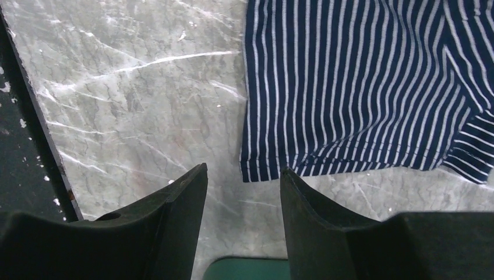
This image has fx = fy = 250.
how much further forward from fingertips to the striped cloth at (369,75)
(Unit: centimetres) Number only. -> 5
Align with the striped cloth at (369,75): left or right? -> right
